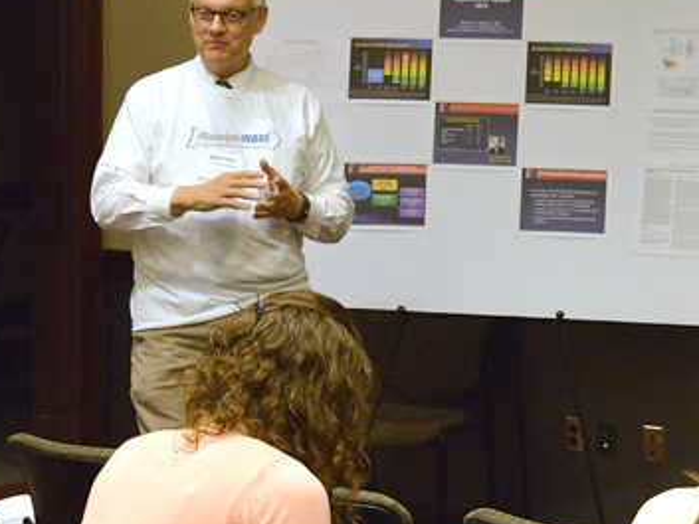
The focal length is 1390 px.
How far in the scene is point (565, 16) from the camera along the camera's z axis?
4.49m

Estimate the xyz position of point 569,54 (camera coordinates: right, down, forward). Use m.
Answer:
(0.71, -0.67, 4.49)

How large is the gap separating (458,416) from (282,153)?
1.32 metres

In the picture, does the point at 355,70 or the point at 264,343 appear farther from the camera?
the point at 355,70

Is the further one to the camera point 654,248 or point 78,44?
point 78,44

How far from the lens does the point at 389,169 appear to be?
15.1ft

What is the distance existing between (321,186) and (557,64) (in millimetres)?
1006

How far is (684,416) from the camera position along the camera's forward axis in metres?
4.76

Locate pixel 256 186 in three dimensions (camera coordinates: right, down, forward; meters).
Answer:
(-0.24, -0.19, 3.61)

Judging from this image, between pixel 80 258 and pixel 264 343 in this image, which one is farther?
pixel 80 258

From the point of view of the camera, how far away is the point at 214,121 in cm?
386

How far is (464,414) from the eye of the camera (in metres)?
4.77

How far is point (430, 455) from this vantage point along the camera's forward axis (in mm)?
5205

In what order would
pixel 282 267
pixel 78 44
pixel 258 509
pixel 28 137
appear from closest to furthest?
1. pixel 258 509
2. pixel 282 267
3. pixel 78 44
4. pixel 28 137

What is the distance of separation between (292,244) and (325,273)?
30.4 inches

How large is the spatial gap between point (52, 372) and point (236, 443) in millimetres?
4074

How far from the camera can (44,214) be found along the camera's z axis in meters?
5.67

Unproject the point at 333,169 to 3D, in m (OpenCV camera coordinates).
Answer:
(-0.05, -0.27, 4.00)

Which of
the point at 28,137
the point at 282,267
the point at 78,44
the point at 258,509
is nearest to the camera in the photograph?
the point at 258,509

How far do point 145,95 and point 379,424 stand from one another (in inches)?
55.4

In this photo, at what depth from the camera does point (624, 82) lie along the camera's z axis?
446cm

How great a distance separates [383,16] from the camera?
15.0 feet

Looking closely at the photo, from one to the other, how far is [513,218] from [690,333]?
789mm
